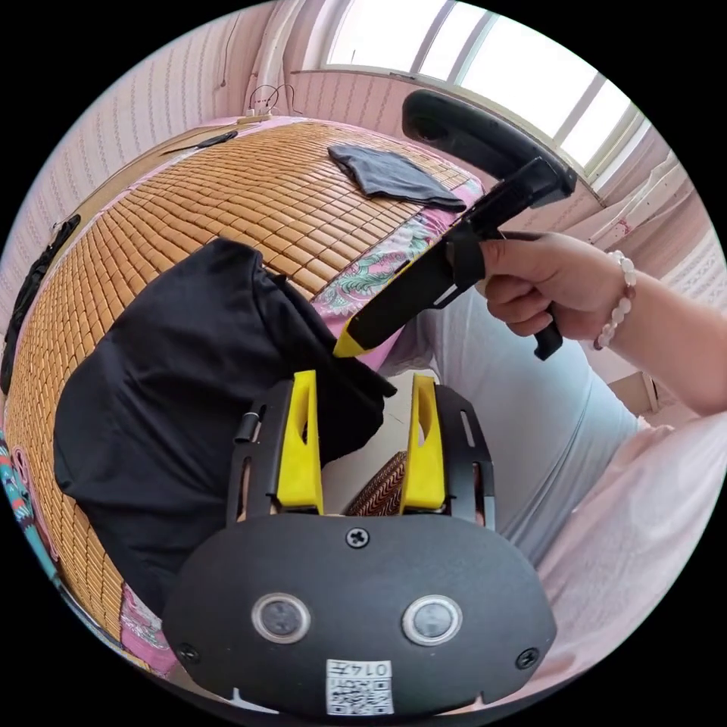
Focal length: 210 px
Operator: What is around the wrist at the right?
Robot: It is a bracelet of pale beads.
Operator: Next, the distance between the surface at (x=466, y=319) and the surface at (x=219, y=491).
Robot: about 37.8cm
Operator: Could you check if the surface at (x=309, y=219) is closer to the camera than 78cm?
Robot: yes
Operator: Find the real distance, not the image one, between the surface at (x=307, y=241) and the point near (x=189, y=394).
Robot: about 28.1cm
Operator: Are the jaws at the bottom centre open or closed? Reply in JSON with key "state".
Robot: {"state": "open"}
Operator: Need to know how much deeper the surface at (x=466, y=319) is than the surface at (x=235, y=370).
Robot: about 9.2cm
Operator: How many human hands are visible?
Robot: One human hand is visible.
